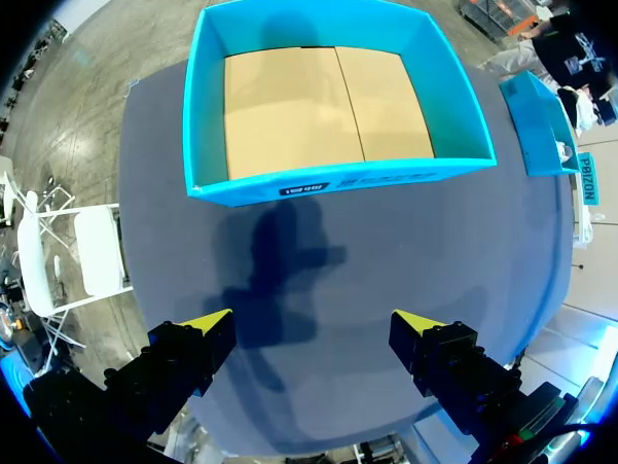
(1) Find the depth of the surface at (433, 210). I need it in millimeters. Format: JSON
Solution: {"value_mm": 343}
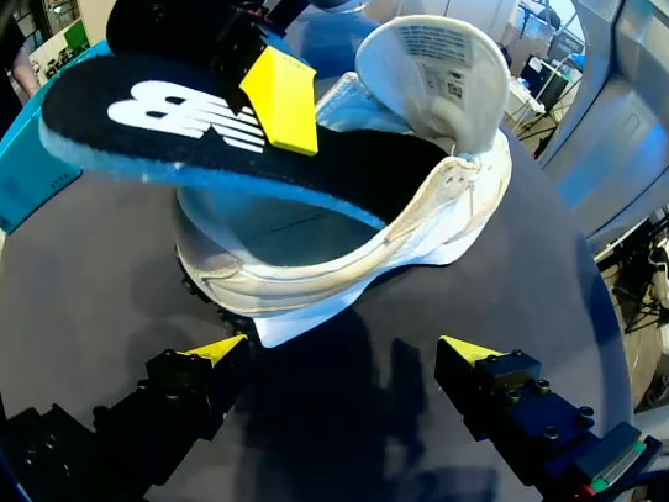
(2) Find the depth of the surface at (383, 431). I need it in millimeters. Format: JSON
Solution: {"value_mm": 149}
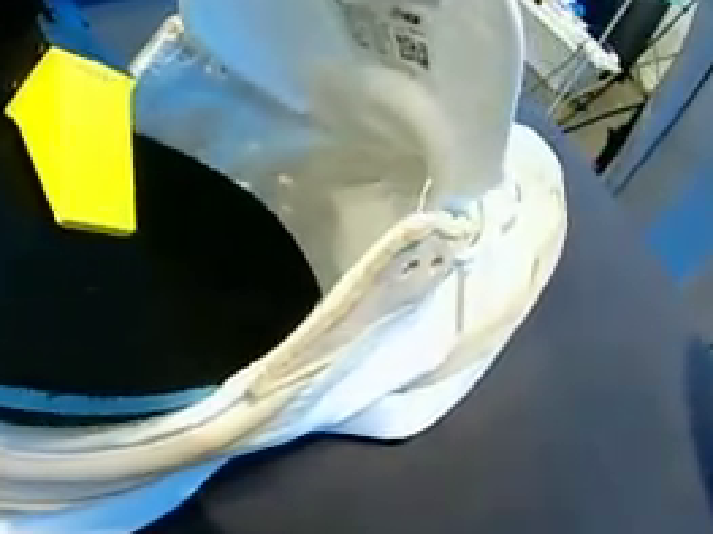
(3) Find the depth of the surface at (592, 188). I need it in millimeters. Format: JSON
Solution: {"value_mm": 358}
